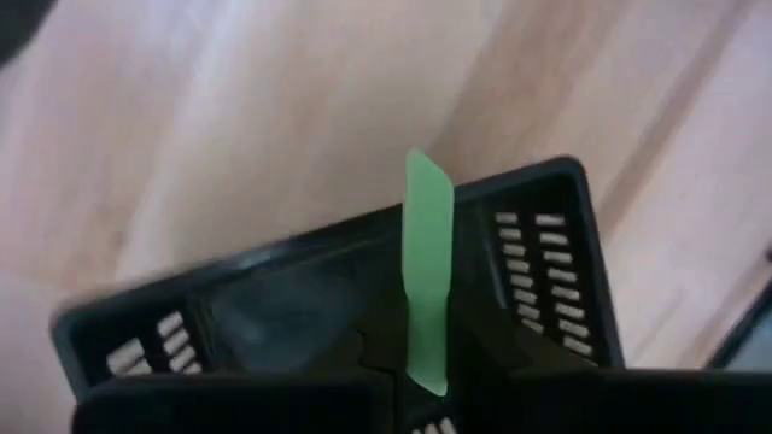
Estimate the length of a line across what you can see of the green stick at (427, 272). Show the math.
Real size ≈ 1.1 cm
Opposite edges: (402, 272), (452, 273)
Size in the image = √((452 - 402)² + (273 - 272)²) = 50 px
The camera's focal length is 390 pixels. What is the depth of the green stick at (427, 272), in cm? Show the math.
Depth = focal length × real size / size in the image = 390 × 1.1 / 50 = 8.6 cm
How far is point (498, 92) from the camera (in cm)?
16.4
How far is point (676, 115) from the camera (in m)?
0.188
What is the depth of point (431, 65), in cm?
15.4
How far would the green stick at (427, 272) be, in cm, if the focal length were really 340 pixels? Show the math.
Depth = focal length × real size / size in the image = 340 × 1.1 / 50 = 7.5 cm
